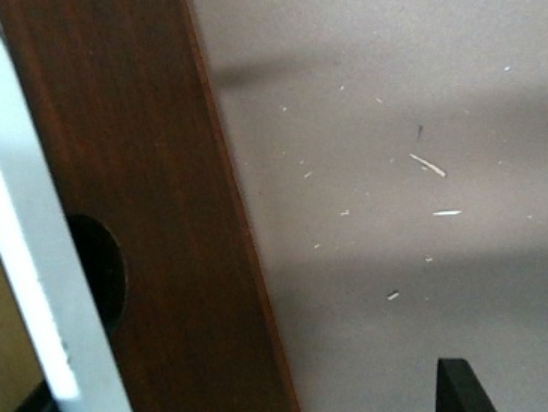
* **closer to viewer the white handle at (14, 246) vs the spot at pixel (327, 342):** The white handle at (14, 246)
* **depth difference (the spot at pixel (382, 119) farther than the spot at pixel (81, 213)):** 6.8cm
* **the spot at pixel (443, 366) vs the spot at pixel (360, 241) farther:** The spot at pixel (360, 241)
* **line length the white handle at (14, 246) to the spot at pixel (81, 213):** 5.7cm
